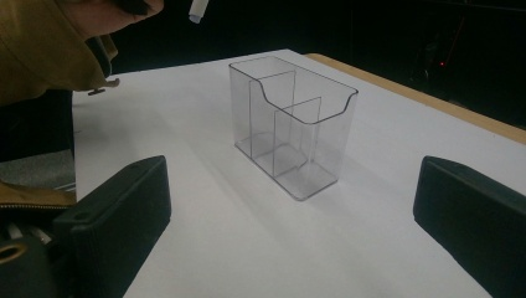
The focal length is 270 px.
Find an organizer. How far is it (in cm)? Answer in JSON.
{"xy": [292, 127], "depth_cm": 22.8}
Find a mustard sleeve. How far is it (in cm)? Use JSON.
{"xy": [44, 42], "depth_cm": 28.2}
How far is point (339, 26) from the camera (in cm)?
129.2
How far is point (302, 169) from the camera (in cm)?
24.2
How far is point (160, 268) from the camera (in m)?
0.201
